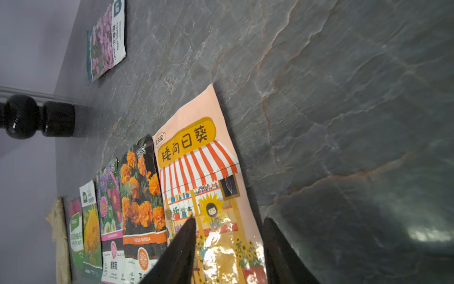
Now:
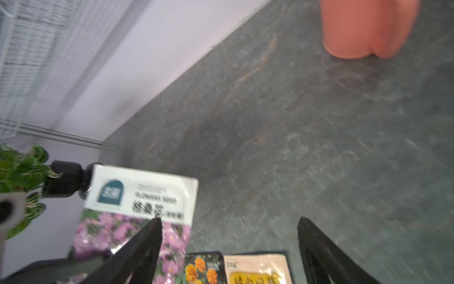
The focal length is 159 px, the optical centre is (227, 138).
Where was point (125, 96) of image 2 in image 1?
[43, 10]
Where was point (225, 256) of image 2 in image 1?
[154, 135]
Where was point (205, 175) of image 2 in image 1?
[129, 52]
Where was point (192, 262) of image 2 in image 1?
[125, 161]
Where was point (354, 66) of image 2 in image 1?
out of view
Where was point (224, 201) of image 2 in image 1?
[148, 70]
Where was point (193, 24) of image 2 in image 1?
out of view
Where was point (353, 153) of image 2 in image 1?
out of view
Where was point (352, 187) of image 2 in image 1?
out of view
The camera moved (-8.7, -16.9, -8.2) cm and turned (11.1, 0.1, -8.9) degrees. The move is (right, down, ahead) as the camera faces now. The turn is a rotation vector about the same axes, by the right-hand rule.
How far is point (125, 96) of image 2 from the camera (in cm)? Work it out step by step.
Same point in image 1: (43, 10)
Lens distortion: small, but non-square pixels can throw off triangulation
Estimated depth: about 58.5 cm
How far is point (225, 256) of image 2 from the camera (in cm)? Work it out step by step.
Same point in image 1: (154, 135)
Lens distortion: small, but non-square pixels can throw off triangulation
Estimated depth: about 27.2 cm
